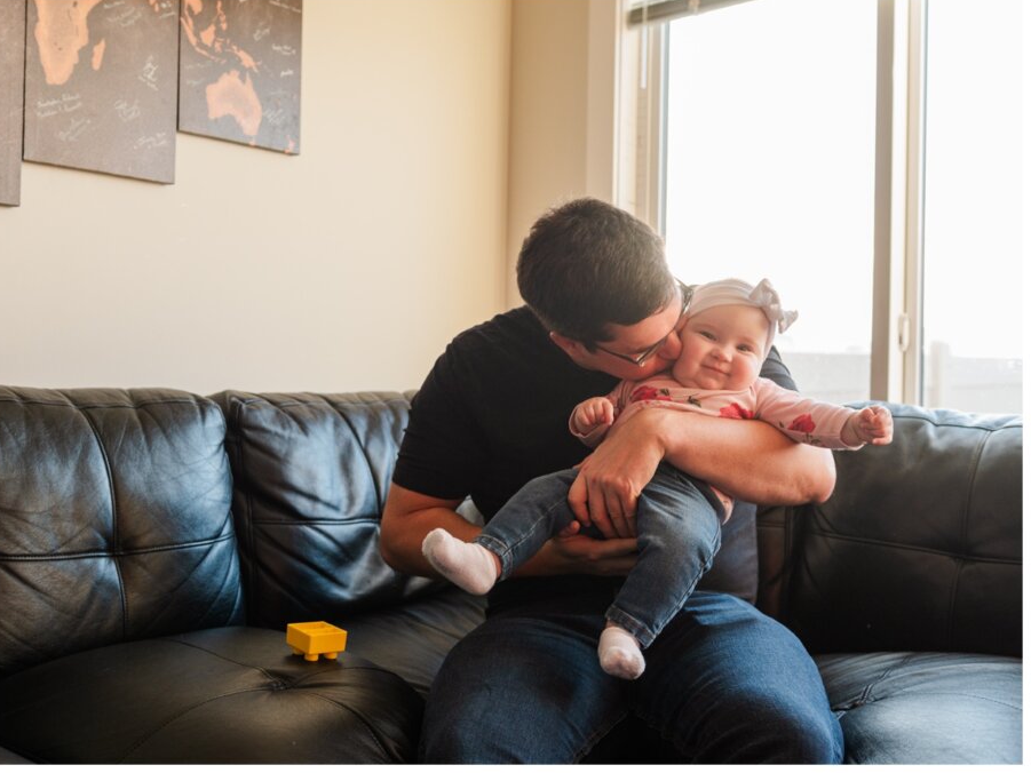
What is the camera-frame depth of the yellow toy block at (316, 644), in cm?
154.1
